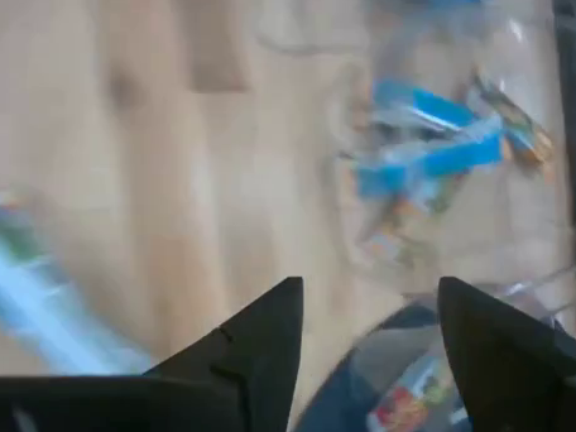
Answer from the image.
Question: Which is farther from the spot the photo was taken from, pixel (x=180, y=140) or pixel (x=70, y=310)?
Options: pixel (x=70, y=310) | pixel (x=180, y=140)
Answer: pixel (x=180, y=140)

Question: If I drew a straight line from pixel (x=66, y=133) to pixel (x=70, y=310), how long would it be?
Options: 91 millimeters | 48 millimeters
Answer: 91 millimeters

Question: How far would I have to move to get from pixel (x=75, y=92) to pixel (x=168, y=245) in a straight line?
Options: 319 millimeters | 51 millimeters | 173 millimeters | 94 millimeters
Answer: 94 millimeters

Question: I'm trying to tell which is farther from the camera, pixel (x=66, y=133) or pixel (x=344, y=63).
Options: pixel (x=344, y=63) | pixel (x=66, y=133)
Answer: pixel (x=344, y=63)

